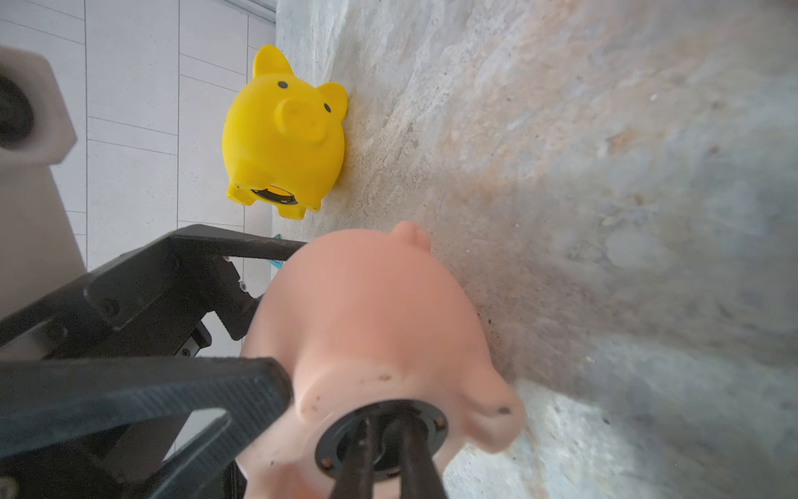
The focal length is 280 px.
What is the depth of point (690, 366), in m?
0.08
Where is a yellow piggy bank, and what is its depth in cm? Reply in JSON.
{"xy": [284, 130], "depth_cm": 21.7}
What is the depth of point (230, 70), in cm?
62.1
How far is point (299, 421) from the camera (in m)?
0.08
